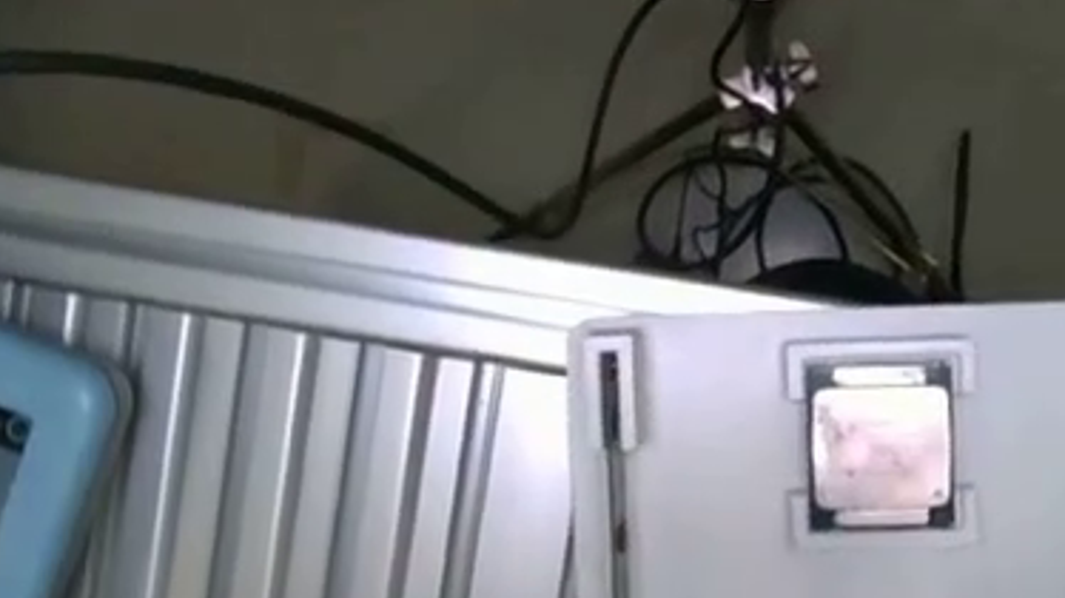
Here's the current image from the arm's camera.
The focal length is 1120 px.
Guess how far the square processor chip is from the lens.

345 mm

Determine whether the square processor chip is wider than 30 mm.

Yes

